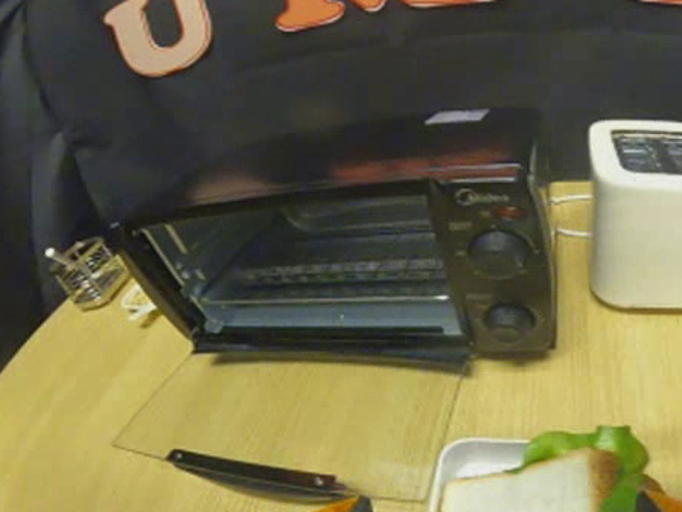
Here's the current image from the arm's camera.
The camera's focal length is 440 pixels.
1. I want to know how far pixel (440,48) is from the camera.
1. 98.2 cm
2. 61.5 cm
2
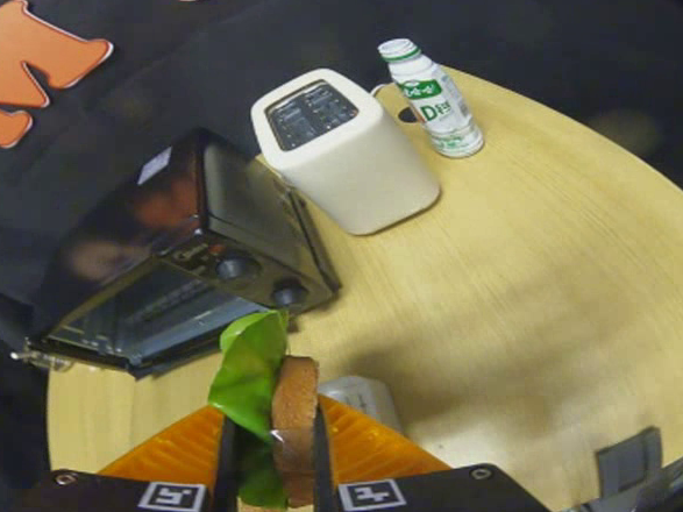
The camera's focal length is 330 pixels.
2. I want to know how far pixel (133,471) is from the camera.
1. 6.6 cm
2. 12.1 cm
1
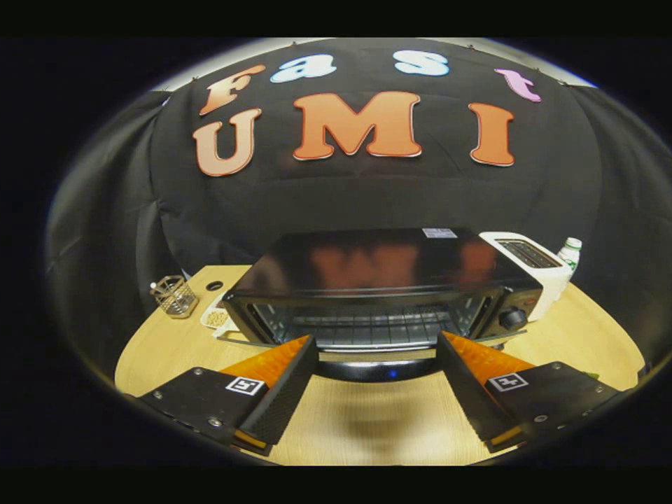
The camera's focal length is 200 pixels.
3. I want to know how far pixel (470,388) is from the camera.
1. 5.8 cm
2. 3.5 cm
1
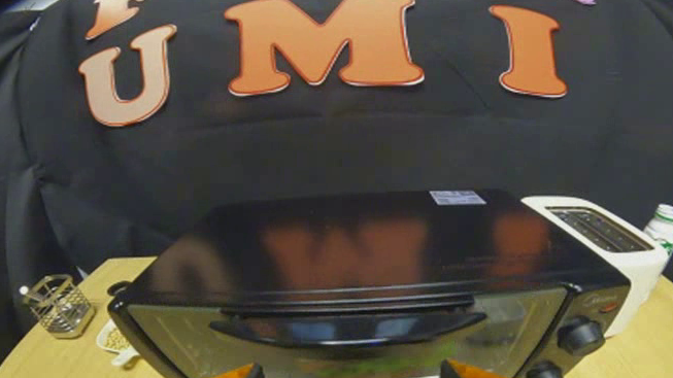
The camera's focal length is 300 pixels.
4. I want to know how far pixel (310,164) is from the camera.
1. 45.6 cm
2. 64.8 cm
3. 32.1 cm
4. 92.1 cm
2
